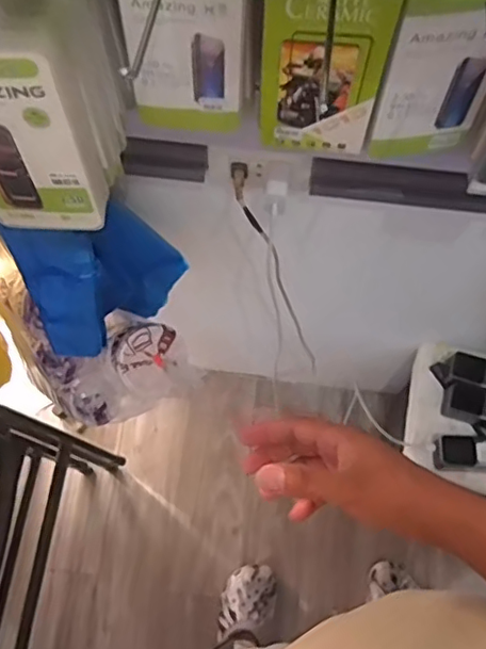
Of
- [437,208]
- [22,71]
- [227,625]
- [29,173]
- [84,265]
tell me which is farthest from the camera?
[227,625]

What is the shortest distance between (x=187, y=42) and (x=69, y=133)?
0.118 m

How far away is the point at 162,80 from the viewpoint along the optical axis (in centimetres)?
49.4

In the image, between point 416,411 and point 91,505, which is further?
point 91,505

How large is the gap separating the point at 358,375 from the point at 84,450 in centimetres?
61.3

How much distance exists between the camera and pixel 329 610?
50.42 inches

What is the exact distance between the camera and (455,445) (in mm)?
1052

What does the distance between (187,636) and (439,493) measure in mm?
1035

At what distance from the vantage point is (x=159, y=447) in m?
1.398

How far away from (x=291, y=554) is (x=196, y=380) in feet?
1.530

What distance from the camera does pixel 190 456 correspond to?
140.4 cm

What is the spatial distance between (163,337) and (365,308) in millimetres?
513

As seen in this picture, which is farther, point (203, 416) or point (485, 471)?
point (203, 416)

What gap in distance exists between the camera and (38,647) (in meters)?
1.236

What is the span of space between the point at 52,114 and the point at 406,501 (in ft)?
1.139

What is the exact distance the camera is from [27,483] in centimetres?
116.0

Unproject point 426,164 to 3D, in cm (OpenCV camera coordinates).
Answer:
(19.3, -16.8, 65.6)

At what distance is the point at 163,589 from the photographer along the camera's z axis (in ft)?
4.251

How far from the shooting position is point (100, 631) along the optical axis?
1268 mm

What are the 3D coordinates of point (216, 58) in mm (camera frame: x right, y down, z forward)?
(-20, -202, 471)

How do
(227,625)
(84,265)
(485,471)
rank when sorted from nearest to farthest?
(84,265) → (485,471) → (227,625)

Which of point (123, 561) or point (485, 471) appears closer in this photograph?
point (485, 471)

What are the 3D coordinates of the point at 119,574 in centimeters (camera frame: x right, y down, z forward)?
(-26.8, 54.4, 130.4)
